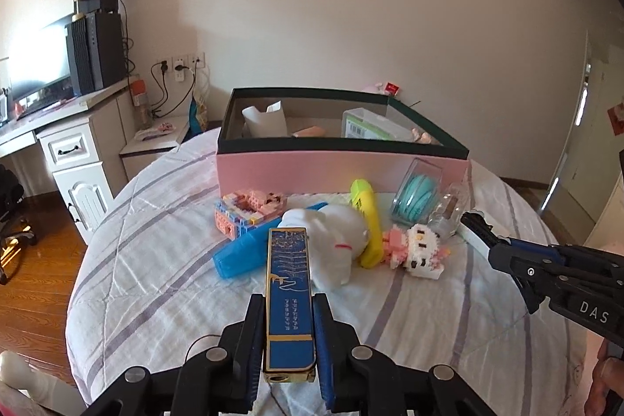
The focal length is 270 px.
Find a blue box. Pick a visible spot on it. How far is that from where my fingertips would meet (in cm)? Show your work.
Where the fingertips would meet: at (284, 303), depth ≈ 13.1 cm
Blue box: at (290, 350), depth ≈ 9.2 cm
Ahead = object depth − fingertip depth = 9.2 − 13.1 = -3.9 cm
Right of the fingertips ≈ 0.2 cm
Down from the fingertips ≈ 0.8 cm
Straight-line distance = √(ahead² + right² + down²) = √((-3.9)² + 0.2² + 0.8²) = 4.0 cm
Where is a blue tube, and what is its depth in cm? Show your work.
Location: (246, 253)
Opposite edges: (243, 234), (260, 267)
Span in pixels = √((260 − 243)² + (267 − 234)²) = 37 px
True span ≈ 2.5 cm
Distance = focal length × true span / span in pixels = 270 × 2.5 / 37 = 18.2 cm
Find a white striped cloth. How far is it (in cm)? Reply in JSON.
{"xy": [149, 291], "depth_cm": 16.8}
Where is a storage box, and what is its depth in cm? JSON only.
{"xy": [290, 164], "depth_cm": 24.5}
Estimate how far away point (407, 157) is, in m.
0.250
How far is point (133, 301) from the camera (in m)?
0.161
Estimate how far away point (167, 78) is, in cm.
113.4
